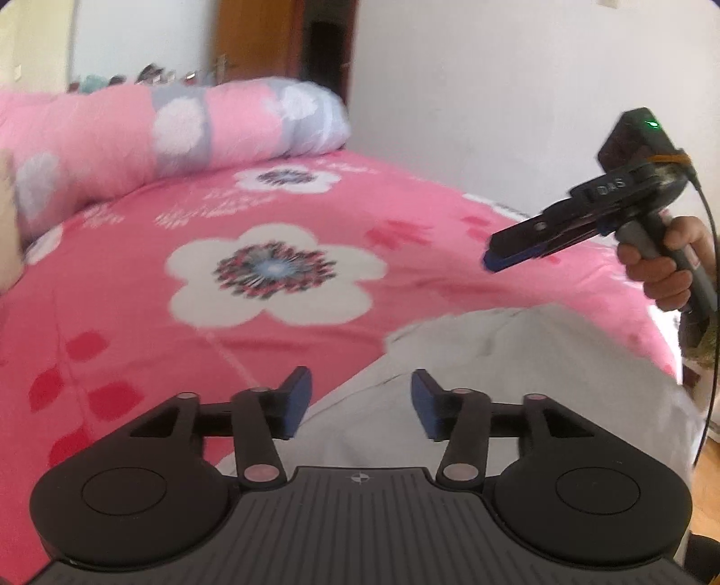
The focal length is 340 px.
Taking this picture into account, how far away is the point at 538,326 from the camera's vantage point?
0.29 m

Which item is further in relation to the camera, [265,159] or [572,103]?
[572,103]

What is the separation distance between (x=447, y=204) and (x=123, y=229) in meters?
0.60

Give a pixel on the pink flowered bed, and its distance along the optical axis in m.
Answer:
(134, 293), 0.310 m

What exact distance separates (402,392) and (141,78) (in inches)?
95.60

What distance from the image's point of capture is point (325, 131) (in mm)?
828

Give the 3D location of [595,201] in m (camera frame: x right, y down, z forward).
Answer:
(0.138, -0.056, 0.158)

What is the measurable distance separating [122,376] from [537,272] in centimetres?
50.6

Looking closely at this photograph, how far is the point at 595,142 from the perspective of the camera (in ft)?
3.26

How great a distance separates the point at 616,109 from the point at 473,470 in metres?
1.47

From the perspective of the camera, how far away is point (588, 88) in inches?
35.93

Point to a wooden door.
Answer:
(256, 40)

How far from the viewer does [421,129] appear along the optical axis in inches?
61.11

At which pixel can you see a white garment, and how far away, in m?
[517,383], 0.232 m

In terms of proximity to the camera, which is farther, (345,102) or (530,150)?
(345,102)

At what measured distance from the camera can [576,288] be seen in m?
0.40

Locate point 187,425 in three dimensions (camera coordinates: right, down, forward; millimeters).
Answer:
(-45, 34, 75)

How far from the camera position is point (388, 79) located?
5.153ft

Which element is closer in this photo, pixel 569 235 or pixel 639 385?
pixel 569 235

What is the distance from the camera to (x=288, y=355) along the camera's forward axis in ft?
0.87
